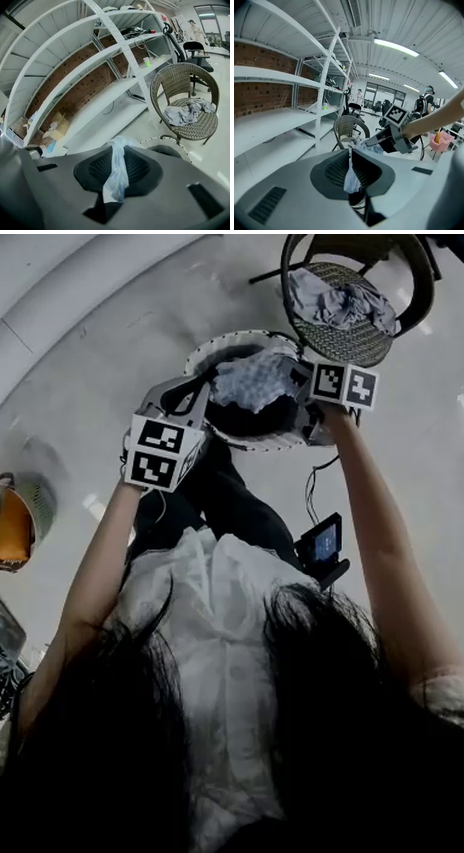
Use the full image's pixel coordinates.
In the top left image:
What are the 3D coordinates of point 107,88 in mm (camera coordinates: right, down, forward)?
(-127, -446, 1086)

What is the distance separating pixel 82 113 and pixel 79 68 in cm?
64.3

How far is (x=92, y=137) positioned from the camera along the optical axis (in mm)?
1143

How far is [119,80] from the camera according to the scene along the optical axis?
40.88 inches

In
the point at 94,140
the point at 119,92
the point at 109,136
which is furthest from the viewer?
the point at 94,140

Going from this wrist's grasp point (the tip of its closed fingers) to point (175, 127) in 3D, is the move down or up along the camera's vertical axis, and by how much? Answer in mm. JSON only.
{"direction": "down", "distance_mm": 37}

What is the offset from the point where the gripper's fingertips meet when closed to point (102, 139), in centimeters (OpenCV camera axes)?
(-18.2, 31.1, 88.1)

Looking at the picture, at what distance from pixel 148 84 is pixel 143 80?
1.939ft

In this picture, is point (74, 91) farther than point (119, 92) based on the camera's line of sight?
Yes

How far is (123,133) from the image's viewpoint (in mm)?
1069

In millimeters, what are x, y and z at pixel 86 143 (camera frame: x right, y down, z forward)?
(-505, 509, 1127)

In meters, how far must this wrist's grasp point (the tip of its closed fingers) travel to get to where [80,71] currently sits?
0.647

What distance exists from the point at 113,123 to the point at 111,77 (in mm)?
865

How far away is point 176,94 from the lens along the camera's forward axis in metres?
0.471

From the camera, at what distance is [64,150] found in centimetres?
139.9

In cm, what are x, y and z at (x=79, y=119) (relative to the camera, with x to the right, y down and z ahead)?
(-48.0, 5.8, 86.2)

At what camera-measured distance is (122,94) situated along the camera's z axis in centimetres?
137.2

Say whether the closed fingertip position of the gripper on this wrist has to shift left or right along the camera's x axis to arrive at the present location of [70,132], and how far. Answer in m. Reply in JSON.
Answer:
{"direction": "left", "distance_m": 0.534}

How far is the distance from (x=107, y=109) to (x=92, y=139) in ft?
2.143

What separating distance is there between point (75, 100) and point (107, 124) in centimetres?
75.2

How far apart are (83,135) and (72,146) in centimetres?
37.0

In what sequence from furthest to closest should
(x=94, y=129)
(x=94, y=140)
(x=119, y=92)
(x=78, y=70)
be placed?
(x=94, y=129)
(x=94, y=140)
(x=119, y=92)
(x=78, y=70)

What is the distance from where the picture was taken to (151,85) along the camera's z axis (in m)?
0.427

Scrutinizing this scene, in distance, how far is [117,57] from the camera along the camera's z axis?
1062mm

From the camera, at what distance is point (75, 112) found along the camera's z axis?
124.1 centimetres

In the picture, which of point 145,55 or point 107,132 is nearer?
point 107,132
